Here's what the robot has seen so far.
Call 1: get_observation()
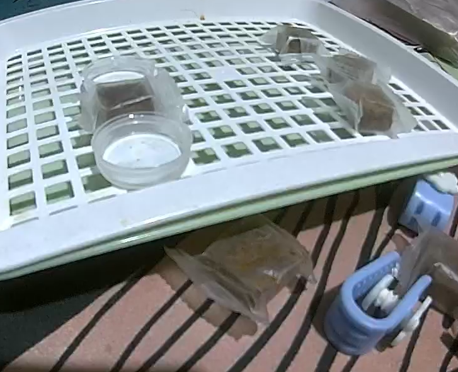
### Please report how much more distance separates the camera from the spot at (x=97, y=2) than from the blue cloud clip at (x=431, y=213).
12.8 centimetres

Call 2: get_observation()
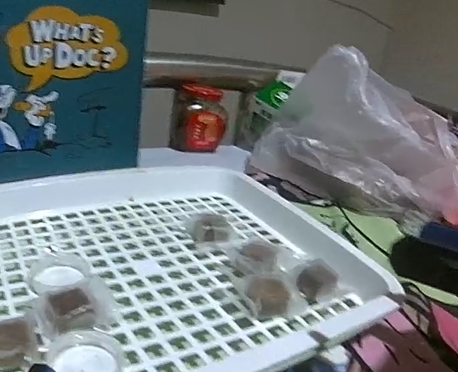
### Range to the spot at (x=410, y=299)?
32.2 centimetres

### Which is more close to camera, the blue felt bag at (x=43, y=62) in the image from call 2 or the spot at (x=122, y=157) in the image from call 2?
the blue felt bag at (x=43, y=62) in the image from call 2

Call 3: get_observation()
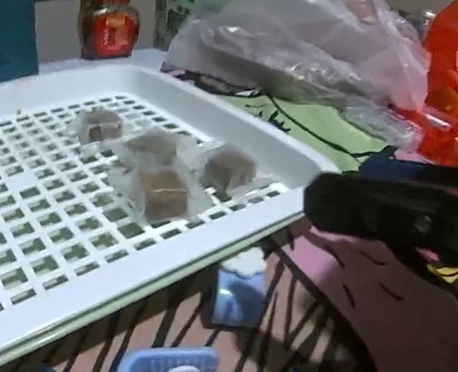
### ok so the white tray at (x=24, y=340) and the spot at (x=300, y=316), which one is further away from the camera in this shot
the spot at (x=300, y=316)

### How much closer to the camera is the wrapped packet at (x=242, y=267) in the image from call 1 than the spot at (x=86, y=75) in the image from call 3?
21.8 centimetres

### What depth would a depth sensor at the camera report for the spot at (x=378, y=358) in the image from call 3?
16.3 centimetres

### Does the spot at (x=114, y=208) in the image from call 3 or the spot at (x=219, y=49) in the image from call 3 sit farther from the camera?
the spot at (x=219, y=49) in the image from call 3

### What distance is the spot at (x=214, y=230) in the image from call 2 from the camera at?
31.5 centimetres

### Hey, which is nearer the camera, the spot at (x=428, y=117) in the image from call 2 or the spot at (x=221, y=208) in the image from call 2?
the spot at (x=221, y=208) in the image from call 2

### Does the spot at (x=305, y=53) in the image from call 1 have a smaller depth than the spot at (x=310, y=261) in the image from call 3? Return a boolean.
false

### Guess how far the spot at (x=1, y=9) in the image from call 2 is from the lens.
36.1 centimetres

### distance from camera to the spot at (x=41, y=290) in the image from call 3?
14.7 centimetres

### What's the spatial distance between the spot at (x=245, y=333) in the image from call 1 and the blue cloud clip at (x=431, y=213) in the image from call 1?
10.0 centimetres

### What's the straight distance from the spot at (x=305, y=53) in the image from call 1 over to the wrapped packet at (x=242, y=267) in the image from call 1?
19.0 centimetres

